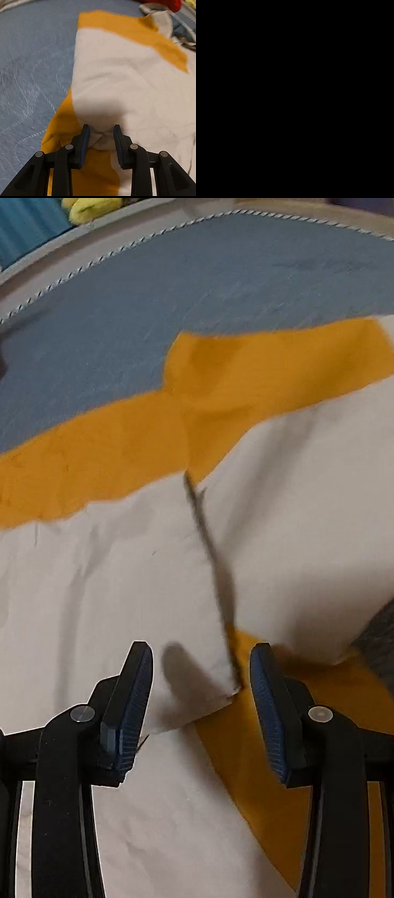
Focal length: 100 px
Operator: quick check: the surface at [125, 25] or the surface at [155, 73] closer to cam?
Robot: For the surface at [125, 25] versus the surface at [155, 73], closer to the camera is the surface at [155, 73].
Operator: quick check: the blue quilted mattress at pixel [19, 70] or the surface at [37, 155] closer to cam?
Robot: For the blue quilted mattress at pixel [19, 70] versus the surface at [37, 155], closer to the camera is the surface at [37, 155].
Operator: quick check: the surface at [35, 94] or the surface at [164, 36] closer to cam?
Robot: For the surface at [35, 94] versus the surface at [164, 36], closer to the camera is the surface at [35, 94].
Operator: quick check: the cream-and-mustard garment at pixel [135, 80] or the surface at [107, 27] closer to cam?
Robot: For the cream-and-mustard garment at pixel [135, 80] versus the surface at [107, 27], closer to the camera is the cream-and-mustard garment at pixel [135, 80].
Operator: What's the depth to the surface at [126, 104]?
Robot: The surface at [126, 104] has a depth from the camera of 5.2 inches.
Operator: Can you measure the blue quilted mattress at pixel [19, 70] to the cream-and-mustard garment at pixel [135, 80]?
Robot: A string stretched from the blue quilted mattress at pixel [19, 70] to the cream-and-mustard garment at pixel [135, 80] would measure 8.8 inches.
